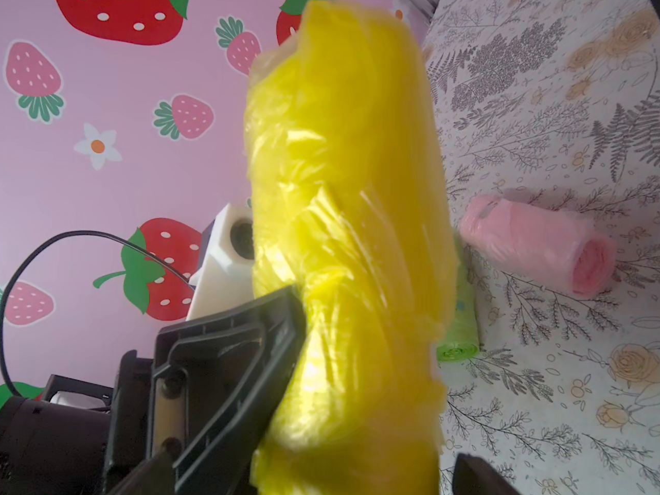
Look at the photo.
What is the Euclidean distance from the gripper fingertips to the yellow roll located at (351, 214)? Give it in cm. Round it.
7 cm.
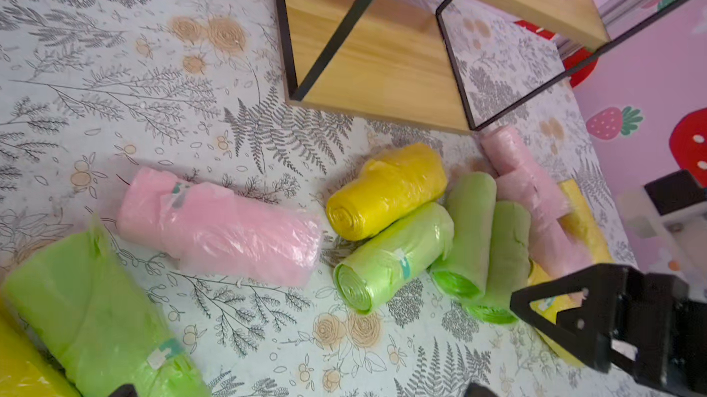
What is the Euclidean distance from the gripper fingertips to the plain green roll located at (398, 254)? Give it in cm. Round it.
22 cm.
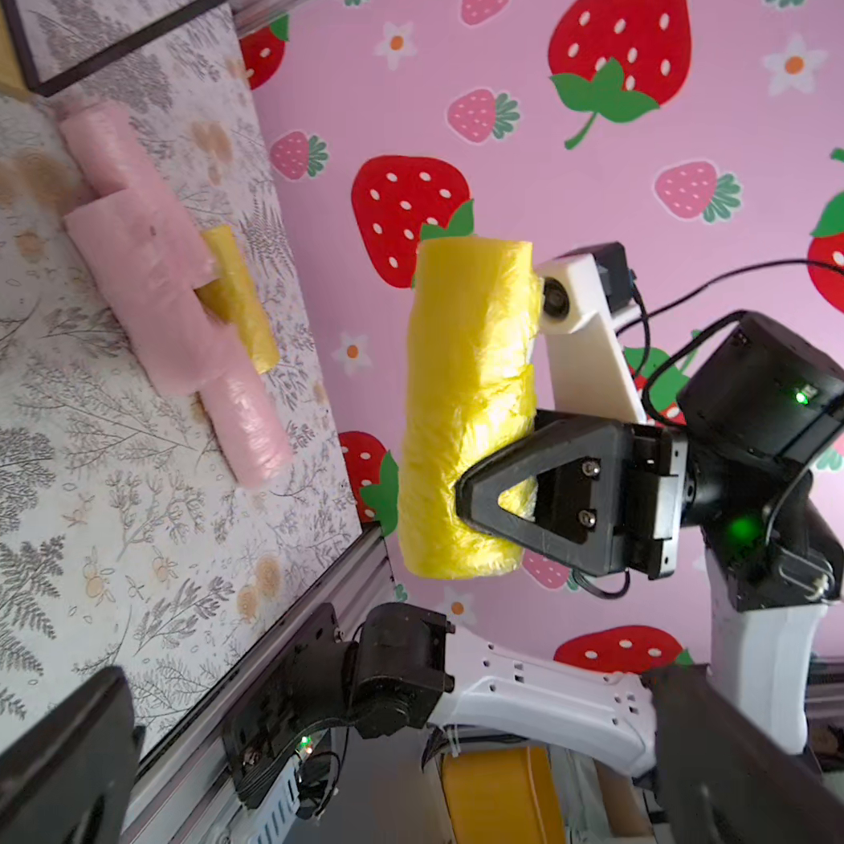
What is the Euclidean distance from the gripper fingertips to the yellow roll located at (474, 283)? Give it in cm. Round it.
14 cm.
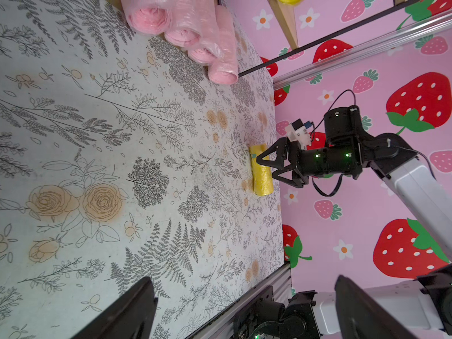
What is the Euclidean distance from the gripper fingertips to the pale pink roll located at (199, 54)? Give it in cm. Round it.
37 cm.
